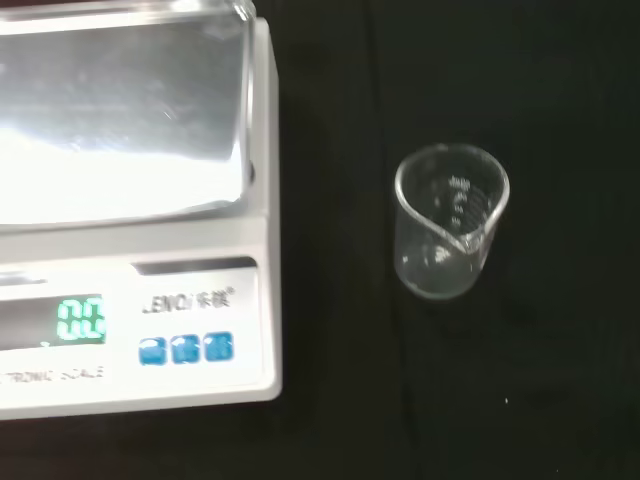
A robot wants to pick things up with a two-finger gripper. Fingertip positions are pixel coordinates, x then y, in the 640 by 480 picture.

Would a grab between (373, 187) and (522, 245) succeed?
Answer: Yes

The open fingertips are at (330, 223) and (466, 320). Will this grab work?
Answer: No

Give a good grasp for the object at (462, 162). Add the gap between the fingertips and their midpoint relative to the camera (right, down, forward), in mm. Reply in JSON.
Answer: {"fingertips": [[372, 201], [520, 233]], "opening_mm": 74, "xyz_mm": [61, -12, 306]}

